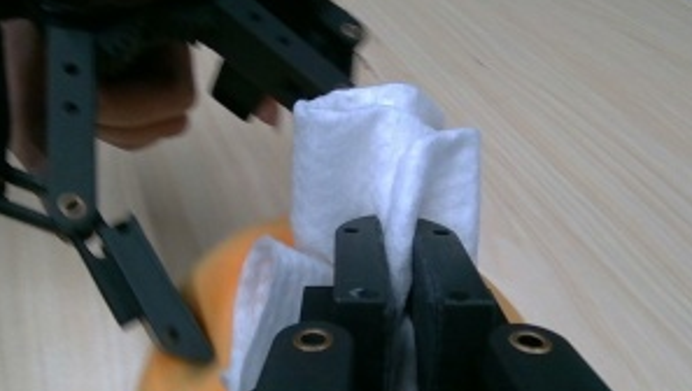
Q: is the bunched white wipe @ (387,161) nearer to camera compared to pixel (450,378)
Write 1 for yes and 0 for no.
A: 0
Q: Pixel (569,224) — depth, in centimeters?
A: 27.6
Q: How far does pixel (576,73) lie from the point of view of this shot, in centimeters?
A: 38.1
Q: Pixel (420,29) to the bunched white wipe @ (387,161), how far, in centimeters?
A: 33.7
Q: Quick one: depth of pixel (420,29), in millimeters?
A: 417
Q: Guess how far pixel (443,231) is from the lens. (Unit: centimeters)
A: 9.7
